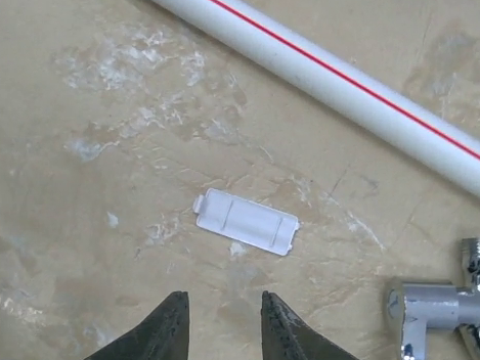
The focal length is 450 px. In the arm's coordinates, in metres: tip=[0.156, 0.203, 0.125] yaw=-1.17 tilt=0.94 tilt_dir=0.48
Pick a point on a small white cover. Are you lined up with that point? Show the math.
Small white cover: pixel (253, 224)
Going straight down, the gripper lands at: (246, 294)
Offset right in the picture ≈ 0.004 m
Offset up in the picture ≈ 0.041 m
Picture right, in the arm's axes = (cos(yaw), sin(yaw)) = (cos(-1.17), sin(-1.17)) = (0.390, -0.921)
Picture up, in the arm's axes = (-sin(yaw), cos(yaw)) = (0.921, 0.390)
Move = offset right × picture right + offset up × picture up = 0.004 × (0.390, -0.921) + 0.041 × (0.921, 0.390) = (0.039, 0.012) m
Target = tip + move = (0.156, 0.203) + (0.039, 0.012) = (0.195, 0.215) m
Distance to move = √(0.039² + 0.012²) = 0.041 m
Lined up (within 0.02 m)? 0.041 ≥ 0.02, so no
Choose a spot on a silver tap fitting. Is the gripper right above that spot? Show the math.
Silver tap fitting: pixel (428, 306)
Going straight down, the gripper lands at: (246, 294)
Offset right in the picture ≈ 0.094 m
Offset up in the picture ≈ -0.005 m
Picture right, in the arm's axes = (cos(yaw), sin(yaw)) = (cos(-1.17), sin(-1.17)) = (0.390, -0.921)
Picture up, in the arm's axes = (-sin(yaw), cos(yaw)) = (0.921, 0.390)
Move = offset right × picture right + offset up × picture up = 0.094 × (0.390, -0.921) + (-0.005) × (0.921, 0.390) = (0.032, -0.089) m
Target = tip + move = (0.156, 0.203) + (0.032, -0.089) = (0.188, 0.114) m
Distance to move = √(0.032² + (-0.089)²) = 0.095 m
Lined up (within 0.02 m)? 0.095 ≥ 0.02, so no
